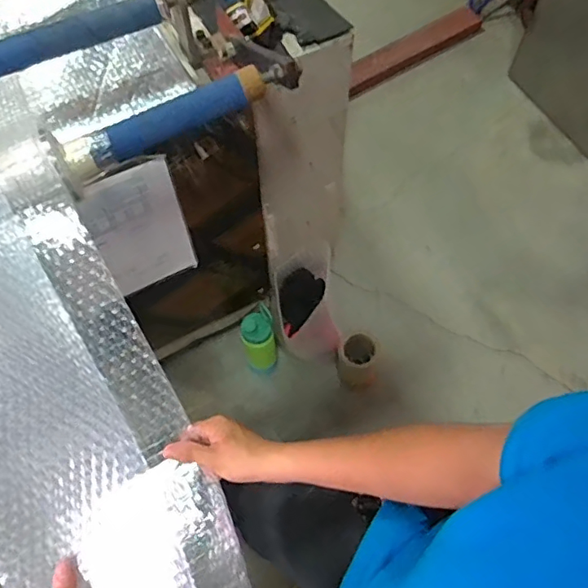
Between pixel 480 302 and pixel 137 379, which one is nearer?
pixel 137 379

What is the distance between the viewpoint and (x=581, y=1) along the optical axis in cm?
150.7

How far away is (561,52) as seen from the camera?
1.65 meters

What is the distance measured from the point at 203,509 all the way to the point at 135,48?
23.81 inches

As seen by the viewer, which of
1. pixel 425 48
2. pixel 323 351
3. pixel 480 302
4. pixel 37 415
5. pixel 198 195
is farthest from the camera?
pixel 425 48

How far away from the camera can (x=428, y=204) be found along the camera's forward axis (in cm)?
139.4

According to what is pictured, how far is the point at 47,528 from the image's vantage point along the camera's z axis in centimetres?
50.9

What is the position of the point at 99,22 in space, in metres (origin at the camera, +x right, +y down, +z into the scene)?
(-0.229, -0.320, 0.615)

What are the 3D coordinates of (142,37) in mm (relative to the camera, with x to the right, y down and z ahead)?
(-213, -360, 730)

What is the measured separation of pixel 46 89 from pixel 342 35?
0.41 metres

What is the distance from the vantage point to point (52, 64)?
697 millimetres

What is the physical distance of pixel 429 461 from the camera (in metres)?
0.44

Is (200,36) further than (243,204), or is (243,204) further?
(243,204)

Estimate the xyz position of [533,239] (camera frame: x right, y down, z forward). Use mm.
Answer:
(634, -144, 1385)

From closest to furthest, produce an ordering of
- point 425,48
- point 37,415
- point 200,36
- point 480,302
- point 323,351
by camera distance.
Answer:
point 37,415
point 200,36
point 323,351
point 480,302
point 425,48

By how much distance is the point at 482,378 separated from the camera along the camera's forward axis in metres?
1.25

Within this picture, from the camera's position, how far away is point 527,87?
70.59 inches

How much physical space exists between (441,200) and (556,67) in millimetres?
714

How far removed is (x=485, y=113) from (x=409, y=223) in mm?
555

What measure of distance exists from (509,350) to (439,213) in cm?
39.9

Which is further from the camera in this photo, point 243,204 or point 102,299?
point 243,204

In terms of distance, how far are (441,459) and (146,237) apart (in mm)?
588

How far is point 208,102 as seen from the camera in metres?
0.56
